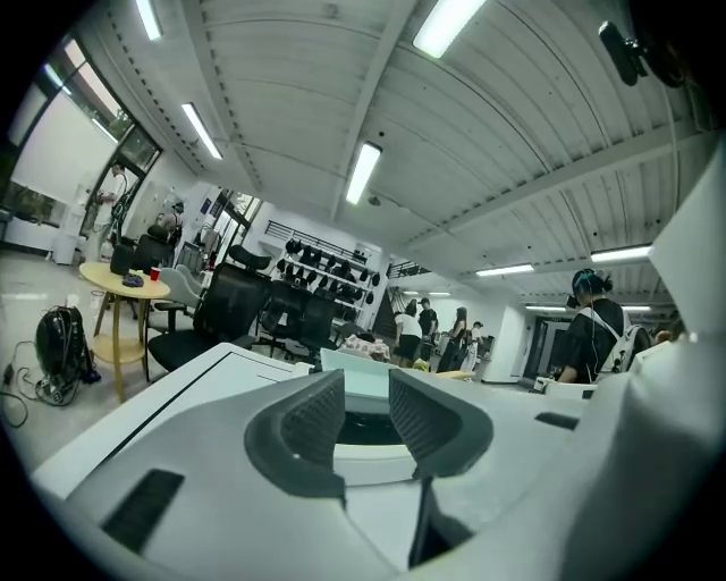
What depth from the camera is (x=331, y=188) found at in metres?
2.806

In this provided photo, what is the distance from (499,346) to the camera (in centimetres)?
414.0

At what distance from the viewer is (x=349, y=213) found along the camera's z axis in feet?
11.677

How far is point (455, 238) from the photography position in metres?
3.083

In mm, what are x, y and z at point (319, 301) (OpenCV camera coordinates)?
(-654, 181, 2377)

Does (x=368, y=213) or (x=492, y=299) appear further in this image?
(x=492, y=299)

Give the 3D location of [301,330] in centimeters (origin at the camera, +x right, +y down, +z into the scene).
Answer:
(-86.6, 57.0, 219.2)

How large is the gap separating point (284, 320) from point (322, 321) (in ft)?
1.792

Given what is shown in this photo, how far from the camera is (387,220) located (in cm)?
336.0

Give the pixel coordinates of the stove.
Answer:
[361, 462]

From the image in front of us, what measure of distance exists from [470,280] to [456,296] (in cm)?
99.2

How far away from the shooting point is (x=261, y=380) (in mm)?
349

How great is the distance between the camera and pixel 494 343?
4.143m

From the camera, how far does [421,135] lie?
4.573 ft

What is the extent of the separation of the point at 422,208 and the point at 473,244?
4.364ft

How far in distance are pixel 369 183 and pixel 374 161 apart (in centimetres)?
92.3

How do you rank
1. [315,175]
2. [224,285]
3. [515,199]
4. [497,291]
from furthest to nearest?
1. [497,291]
2. [315,175]
3. [515,199]
4. [224,285]
